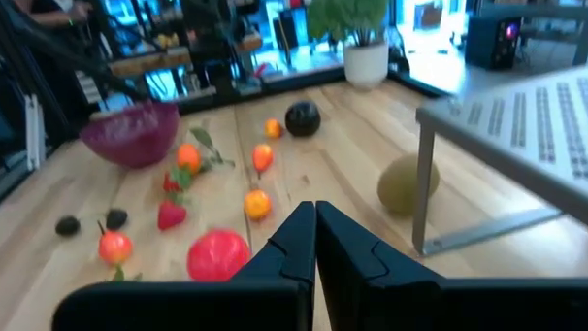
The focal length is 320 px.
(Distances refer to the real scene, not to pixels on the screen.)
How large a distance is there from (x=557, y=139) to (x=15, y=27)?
2.575ft

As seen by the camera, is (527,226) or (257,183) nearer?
(527,226)

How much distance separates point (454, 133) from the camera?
189mm

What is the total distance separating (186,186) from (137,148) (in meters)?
0.103

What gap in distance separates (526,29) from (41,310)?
3948 millimetres

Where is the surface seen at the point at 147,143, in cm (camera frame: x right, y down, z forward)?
(-21.6, -3.3, 46.1)

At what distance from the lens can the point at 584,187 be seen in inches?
4.92

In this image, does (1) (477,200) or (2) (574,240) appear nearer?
(2) (574,240)

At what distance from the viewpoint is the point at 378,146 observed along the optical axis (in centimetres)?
45.6

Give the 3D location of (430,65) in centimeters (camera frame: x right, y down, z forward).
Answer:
(153.4, -112.7, 356.9)

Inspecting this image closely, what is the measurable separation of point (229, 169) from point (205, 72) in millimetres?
316

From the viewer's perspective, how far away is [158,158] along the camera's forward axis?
50.3cm

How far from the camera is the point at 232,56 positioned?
0.670 metres

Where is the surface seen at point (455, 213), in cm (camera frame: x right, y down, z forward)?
(16.1, 4.7, 31.7)

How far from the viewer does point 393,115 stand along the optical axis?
1.779ft

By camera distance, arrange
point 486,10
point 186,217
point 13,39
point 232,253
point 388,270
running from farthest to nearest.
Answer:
1. point 486,10
2. point 13,39
3. point 186,217
4. point 232,253
5. point 388,270

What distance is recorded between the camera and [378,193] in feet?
1.082

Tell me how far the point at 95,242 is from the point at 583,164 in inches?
16.85

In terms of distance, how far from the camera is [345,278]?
70 mm

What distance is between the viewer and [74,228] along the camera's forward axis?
1.219 ft

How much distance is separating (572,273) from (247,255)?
0.837 ft

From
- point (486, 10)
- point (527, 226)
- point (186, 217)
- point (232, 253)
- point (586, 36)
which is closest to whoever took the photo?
point (232, 253)
